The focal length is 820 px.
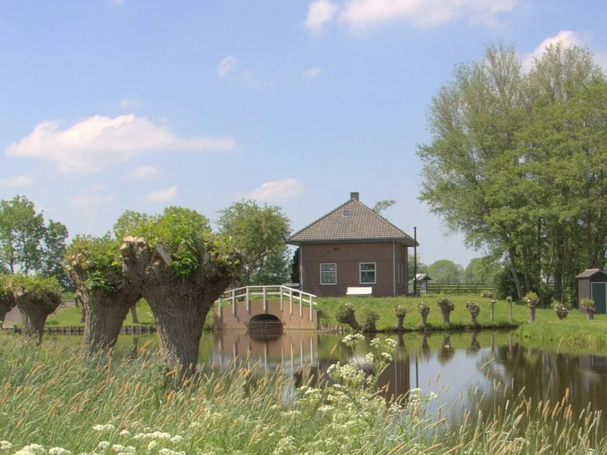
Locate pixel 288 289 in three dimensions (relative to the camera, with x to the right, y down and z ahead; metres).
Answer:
(-0.71, 3.30, 43.49)

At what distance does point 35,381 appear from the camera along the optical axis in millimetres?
8611

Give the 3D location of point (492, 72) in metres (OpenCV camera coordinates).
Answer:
(12.37, -10.02, 54.30)

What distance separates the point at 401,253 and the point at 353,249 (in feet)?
11.6

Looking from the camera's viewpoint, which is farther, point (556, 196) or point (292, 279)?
point (292, 279)

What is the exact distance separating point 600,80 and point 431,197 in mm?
12419

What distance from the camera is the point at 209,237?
540 inches

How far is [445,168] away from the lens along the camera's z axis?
174ft

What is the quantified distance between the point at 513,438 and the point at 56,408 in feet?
14.9

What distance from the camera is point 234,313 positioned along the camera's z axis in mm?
44286

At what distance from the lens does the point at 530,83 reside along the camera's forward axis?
53054 mm

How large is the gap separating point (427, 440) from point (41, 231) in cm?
5844

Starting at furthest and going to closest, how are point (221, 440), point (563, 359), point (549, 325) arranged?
1. point (549, 325)
2. point (563, 359)
3. point (221, 440)

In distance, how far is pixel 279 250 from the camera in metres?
68.4

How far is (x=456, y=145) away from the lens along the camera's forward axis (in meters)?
51.7

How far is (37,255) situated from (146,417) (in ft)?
187

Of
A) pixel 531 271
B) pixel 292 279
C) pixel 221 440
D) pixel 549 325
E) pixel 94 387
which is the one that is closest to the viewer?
pixel 221 440

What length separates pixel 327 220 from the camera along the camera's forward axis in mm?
55476

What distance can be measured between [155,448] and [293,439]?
125 centimetres

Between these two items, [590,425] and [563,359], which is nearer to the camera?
[590,425]

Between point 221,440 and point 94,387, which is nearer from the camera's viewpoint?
point 221,440

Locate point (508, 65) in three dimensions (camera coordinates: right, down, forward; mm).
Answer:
(13408, -10440, 54075)

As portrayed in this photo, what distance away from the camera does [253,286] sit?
145 ft
